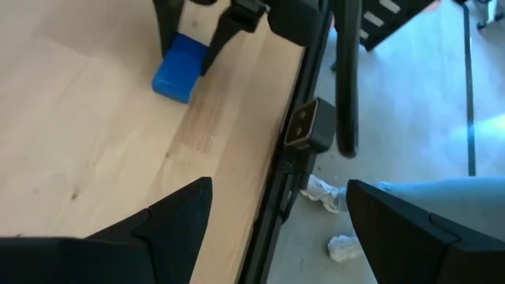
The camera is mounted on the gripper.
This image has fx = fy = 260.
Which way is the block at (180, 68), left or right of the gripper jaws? left
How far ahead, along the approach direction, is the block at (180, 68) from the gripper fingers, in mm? 151
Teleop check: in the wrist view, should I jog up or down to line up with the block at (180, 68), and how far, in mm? up by 41
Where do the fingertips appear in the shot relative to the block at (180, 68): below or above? below
